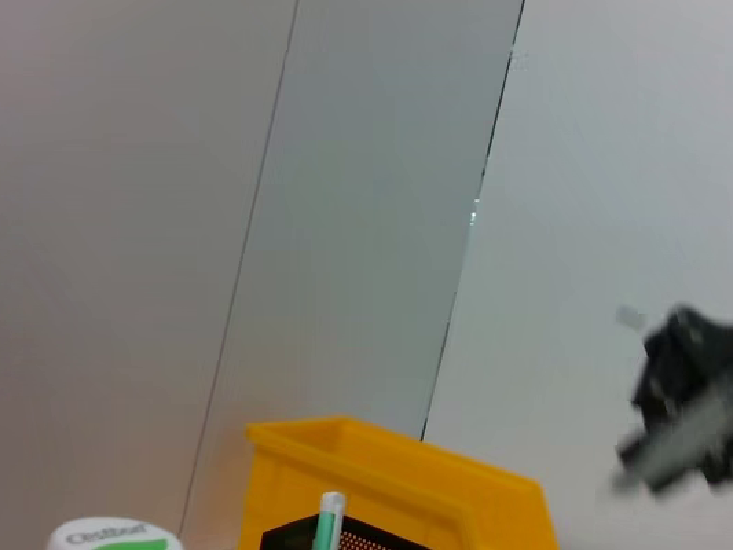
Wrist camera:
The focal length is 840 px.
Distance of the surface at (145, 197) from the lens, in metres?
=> I'd estimate 0.535 metres.
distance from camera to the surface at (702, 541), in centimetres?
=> I'd say 86.3 centimetres.
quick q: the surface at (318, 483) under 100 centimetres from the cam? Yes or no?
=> Yes
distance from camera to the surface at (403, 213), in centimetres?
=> 83.9 centimetres or so.
